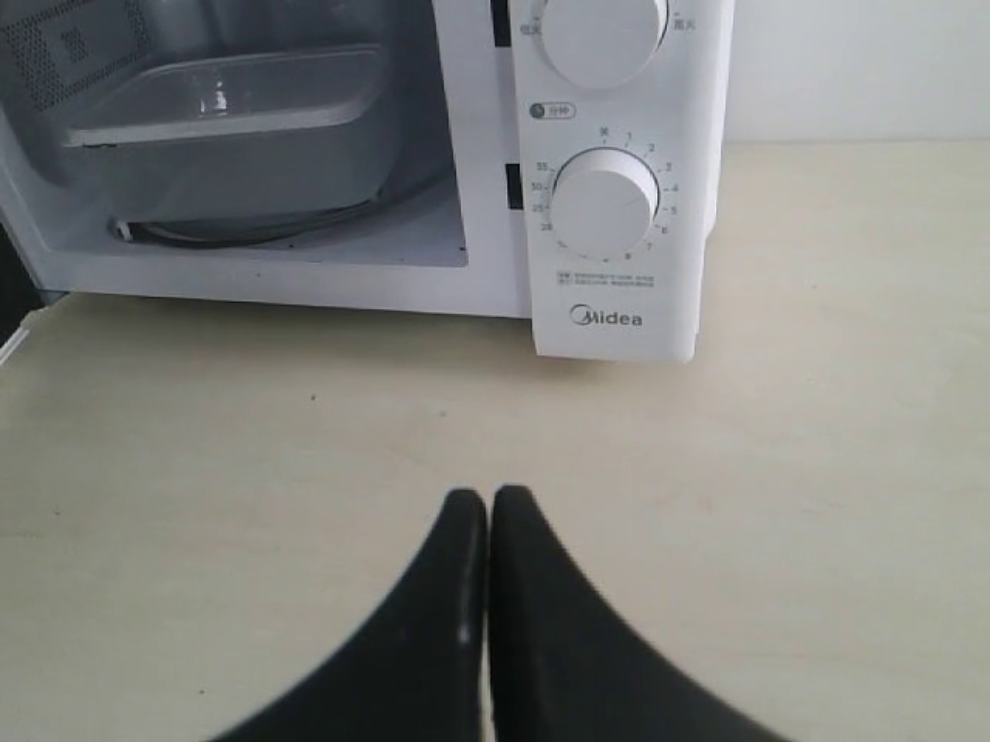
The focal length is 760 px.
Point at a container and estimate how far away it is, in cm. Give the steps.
Location: (252, 135)
Edges: (85, 154), (396, 121)
Apparent size = sqrt((396 - 85)^2 + (154 - 121)^2) = 313 px
True size ≈ 18.5 cm
Depth = focal length * true size / apparent size = 760 * 18.5 / 313 = 44.9 cm
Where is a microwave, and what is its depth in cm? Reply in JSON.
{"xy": [492, 158], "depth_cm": 36.0}
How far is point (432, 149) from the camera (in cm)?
50.2
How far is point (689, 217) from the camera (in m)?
0.332
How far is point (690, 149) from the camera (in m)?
0.314
